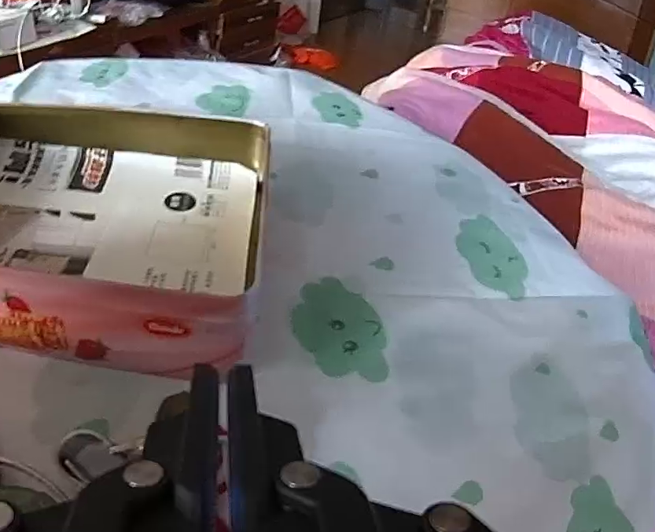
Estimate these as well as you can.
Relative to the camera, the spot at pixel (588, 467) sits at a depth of 18 cm.
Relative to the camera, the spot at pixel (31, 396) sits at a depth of 16 cm.
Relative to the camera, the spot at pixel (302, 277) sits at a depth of 25 cm.
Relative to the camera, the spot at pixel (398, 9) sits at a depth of 408 cm.
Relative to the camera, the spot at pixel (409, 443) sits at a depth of 18 cm.
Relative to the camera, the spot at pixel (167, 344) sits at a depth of 17 cm.
